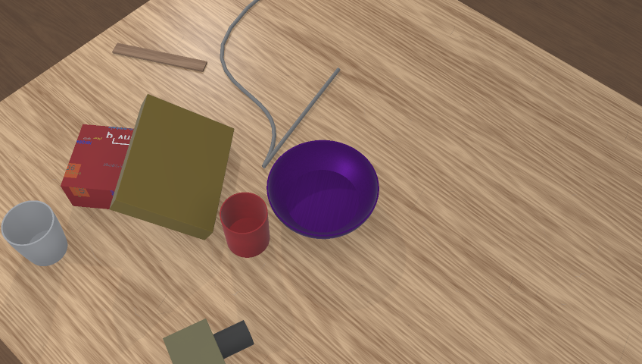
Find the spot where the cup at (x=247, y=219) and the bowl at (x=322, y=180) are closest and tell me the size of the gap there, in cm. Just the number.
0.7

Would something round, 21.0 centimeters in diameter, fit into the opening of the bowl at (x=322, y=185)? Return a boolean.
false

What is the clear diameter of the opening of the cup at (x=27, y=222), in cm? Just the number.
4.9

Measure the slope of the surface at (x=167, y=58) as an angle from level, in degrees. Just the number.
1

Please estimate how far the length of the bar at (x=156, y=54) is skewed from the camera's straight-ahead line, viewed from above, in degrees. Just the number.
77

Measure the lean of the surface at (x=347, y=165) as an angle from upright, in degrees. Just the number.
40

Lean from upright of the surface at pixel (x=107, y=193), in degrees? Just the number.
2

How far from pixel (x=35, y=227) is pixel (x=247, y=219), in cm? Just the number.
23.1

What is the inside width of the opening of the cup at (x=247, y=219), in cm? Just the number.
4.7

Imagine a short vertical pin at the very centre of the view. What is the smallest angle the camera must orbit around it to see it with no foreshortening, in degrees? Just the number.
58

